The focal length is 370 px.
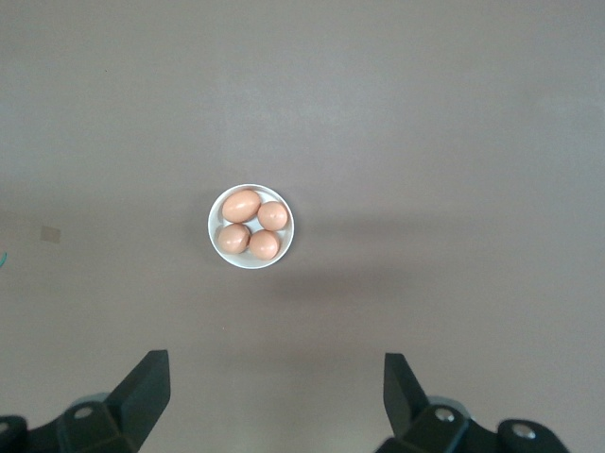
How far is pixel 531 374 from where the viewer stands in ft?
1.911

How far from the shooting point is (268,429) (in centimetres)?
61.0

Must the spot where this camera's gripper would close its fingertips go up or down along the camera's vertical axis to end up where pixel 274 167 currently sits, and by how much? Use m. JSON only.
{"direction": "up", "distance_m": 0.148}

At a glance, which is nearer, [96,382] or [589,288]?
[589,288]

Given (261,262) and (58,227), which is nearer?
(261,262)

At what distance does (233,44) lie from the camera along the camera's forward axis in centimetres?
50.8

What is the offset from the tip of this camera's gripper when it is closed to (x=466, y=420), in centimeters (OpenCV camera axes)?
(5.7, -0.5, -6.1)

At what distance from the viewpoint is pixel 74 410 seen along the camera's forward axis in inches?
4.15

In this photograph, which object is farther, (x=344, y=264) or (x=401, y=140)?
(x=344, y=264)

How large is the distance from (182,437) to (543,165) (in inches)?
28.25

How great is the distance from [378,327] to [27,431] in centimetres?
51.8

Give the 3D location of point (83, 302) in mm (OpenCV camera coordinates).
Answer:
(-353, 119, 579)

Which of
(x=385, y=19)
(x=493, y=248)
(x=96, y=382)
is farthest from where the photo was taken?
(x=96, y=382)

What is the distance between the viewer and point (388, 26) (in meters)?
0.499

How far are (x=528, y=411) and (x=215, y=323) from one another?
0.531m

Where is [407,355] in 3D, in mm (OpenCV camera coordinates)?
(164, 204, 582)

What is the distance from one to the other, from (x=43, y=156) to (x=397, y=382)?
61.4cm

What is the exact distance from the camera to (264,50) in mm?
508

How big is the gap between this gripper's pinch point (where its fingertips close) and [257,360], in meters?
0.457

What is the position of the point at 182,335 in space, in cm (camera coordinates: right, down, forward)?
(-19.6, 17.3, 58.5)

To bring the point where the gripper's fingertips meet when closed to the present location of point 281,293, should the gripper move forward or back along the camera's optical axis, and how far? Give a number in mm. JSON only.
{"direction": "forward", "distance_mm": 406}

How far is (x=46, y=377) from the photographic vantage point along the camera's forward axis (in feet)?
1.976

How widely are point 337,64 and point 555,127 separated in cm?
32.4

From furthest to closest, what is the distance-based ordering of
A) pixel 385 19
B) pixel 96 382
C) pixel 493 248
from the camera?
1. pixel 96 382
2. pixel 493 248
3. pixel 385 19

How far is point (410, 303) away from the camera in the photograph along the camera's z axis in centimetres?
56.7

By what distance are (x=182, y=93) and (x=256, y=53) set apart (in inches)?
4.71

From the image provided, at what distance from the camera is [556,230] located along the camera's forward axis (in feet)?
1.784
